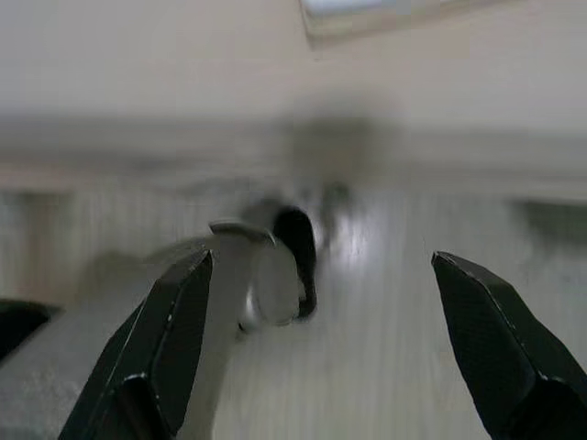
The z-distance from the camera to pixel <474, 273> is 0.092 meters.
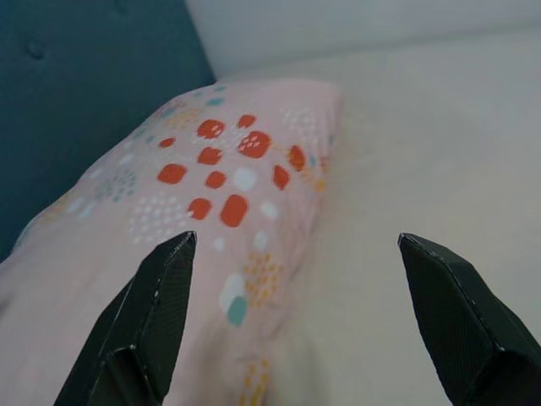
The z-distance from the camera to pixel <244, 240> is 0.334 meters.
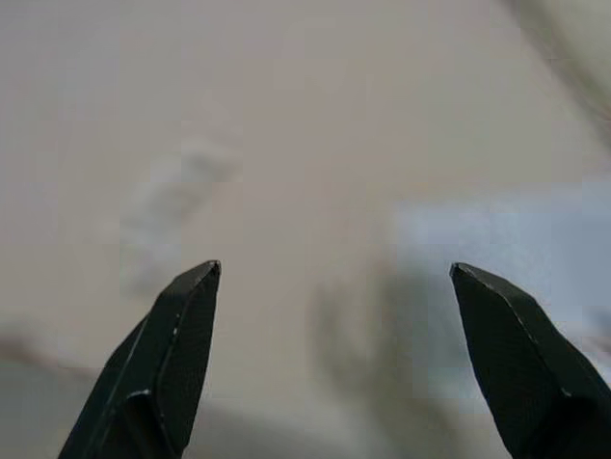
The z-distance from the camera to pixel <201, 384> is 0.091 meters.
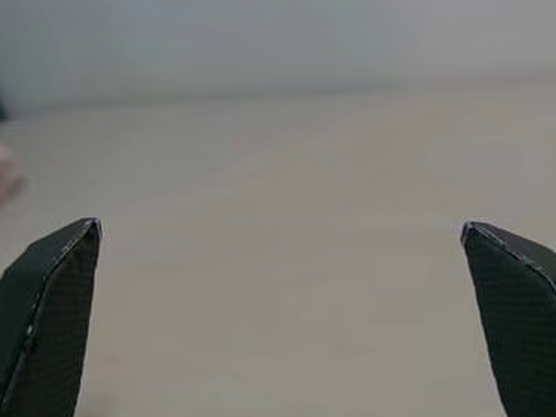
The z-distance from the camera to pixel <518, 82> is 0.832 meters.
